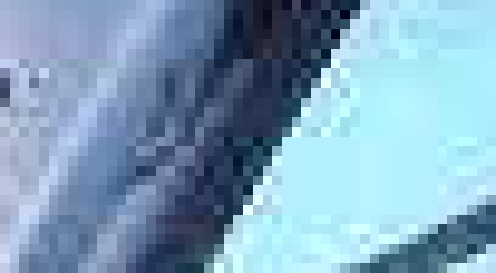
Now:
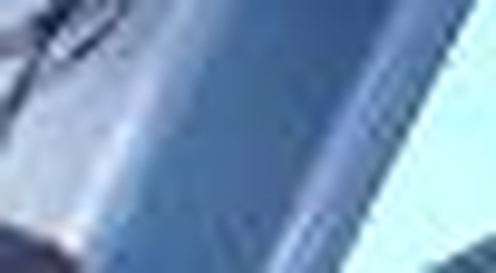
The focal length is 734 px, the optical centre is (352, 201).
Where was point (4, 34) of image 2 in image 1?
out of view
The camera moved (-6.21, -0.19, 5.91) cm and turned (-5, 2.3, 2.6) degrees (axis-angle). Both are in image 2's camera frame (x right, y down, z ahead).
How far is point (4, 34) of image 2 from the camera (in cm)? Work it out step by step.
Same point in image 1: out of view, so can't triangulate
Estimated depth ≈ 17.4 cm
